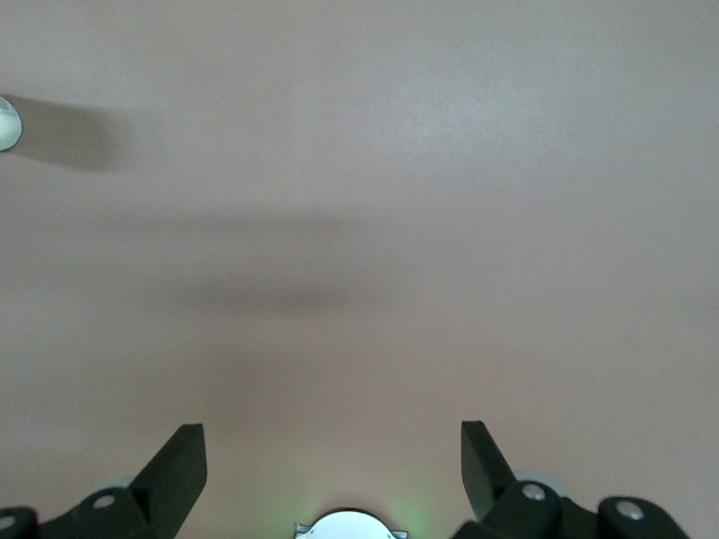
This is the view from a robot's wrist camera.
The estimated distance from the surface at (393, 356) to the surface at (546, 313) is 8.7 inches.
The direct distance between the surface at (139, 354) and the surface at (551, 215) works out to 24.4 inches.
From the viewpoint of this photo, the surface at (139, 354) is 25.6 inches away.
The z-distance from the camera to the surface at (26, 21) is 21.1 inches.
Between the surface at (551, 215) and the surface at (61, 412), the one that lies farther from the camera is the surface at (61, 412).
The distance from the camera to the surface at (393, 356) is 24.8 inches.
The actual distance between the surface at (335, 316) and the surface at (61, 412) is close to 18.5 inches.
